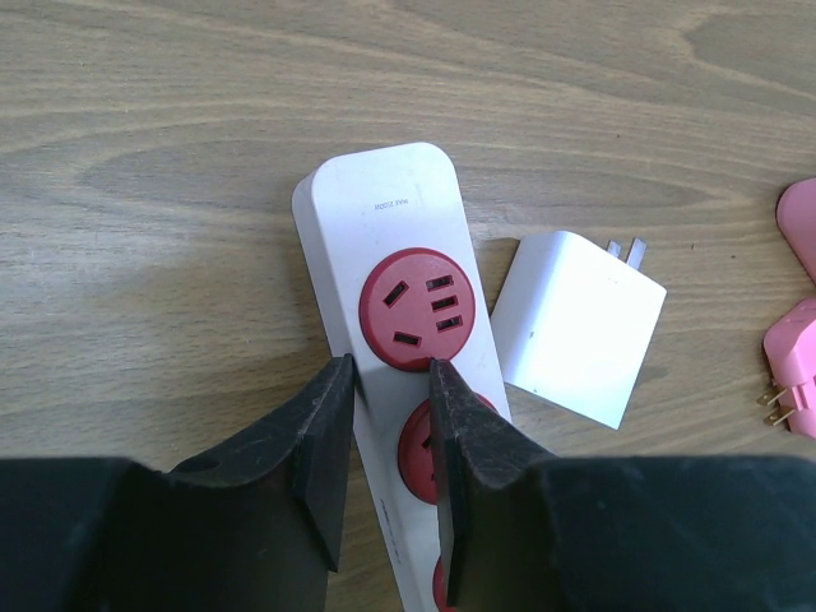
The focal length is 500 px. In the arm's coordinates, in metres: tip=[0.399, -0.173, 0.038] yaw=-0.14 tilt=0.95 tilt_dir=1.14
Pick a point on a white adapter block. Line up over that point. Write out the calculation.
White adapter block: pixel (576, 313)
Going straight down, the gripper lands at: (392, 367)
Gap right in the image ≈ 0.064 m
Gap up in the image ≈ 0.016 m
Image right, in the arm's axes = (cos(yaw), sin(yaw)) = (cos(-0.14), sin(-0.14)) = (0.990, -0.140)
Image up, in the arm's axes = (-sin(yaw), cos(yaw)) = (0.140, 0.990)
Move = gap right × image right + gap up × image up = 0.064 × (0.990, -0.140) + 0.016 × (0.140, 0.990) = (0.066, 0.007) m
Goal = tip + move = (0.399, -0.173) + (0.066, 0.007) = (0.465, -0.166) m
Distance to move = √(0.066² + 0.007²) = 0.066 m
Already lined up (within 0.02 m)? 0.066 ≥ 0.02, so no
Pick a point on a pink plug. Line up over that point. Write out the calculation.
Pink plug: pixel (788, 341)
Going straight down, the gripper lands at: (392, 367)
Gap right in the image ≈ 0.209 m
Gap up in the image ≈ 0.002 m
Image right, in the arm's axes = (cos(yaw), sin(yaw)) = (cos(-0.14), sin(-0.14)) = (0.990, -0.140)
Image up, in the arm's axes = (-sin(yaw), cos(yaw)) = (0.140, 0.990)
Move = gap right × image right + gap up × image up = 0.209 × (0.990, -0.140) + 0.002 × (0.140, 0.990) = (0.207, -0.027) m
Goal = tip + move = (0.399, -0.173) + (0.207, -0.027) = (0.606, -0.200) m
Distance to move = √(0.207² + (-0.027)²) = 0.209 m
Already lined up (within 0.02 m)? 0.209 ≥ 0.02, so no
